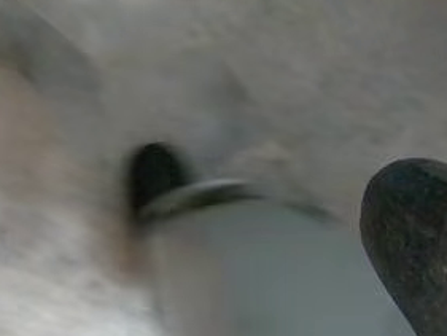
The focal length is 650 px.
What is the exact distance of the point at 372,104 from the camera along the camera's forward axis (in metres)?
0.673

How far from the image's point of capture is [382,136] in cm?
67.9

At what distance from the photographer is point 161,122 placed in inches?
25.77

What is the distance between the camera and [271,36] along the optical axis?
2.158ft

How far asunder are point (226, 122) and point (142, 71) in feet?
0.330

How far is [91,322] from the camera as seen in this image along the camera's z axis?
2.154 feet

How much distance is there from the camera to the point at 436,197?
0.294 ft

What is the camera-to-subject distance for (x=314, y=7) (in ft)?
2.165

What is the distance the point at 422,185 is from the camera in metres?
0.093

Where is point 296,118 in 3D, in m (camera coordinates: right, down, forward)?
(0.072, -0.050, 0.668)

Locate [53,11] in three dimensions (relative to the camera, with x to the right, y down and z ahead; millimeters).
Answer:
(-168, -155, 617)

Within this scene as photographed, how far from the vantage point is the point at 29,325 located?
65.1 cm

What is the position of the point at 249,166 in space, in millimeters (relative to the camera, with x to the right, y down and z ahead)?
(24, -2, 675)

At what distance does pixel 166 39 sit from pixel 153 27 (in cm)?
1.7
